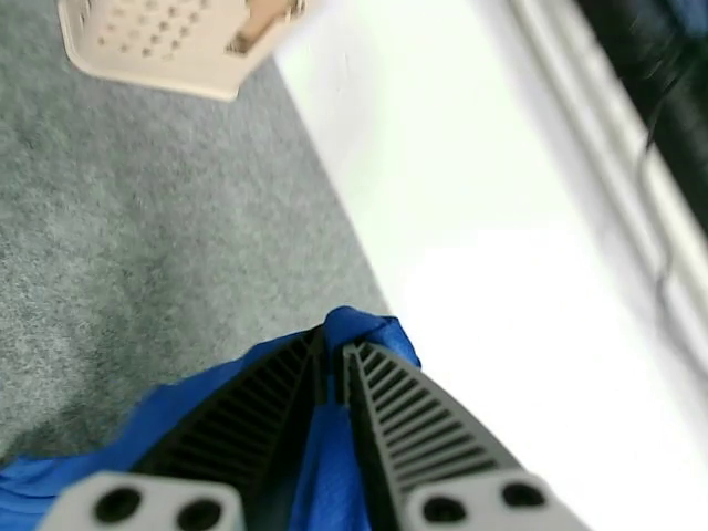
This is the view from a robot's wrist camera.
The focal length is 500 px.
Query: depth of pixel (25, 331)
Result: roughly 27.8 centimetres
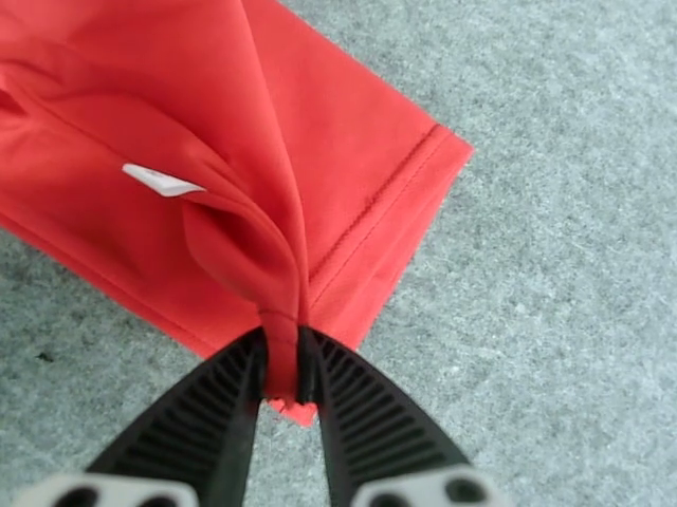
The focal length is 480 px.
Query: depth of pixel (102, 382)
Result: roughly 17.3 centimetres
